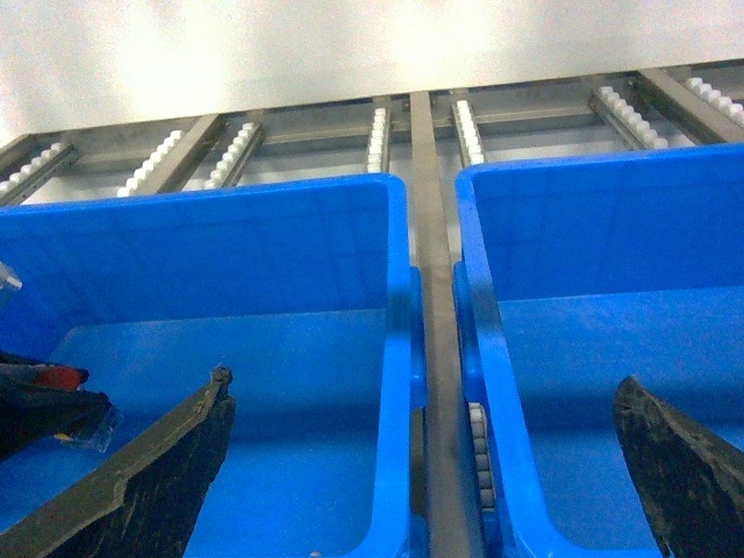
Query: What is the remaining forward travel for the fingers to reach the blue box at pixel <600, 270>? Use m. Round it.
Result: 0.34 metres.
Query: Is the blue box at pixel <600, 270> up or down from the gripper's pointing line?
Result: It's down in the gripper's frame.
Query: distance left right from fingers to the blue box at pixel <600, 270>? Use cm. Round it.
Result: From here, 21 centimetres to the right.
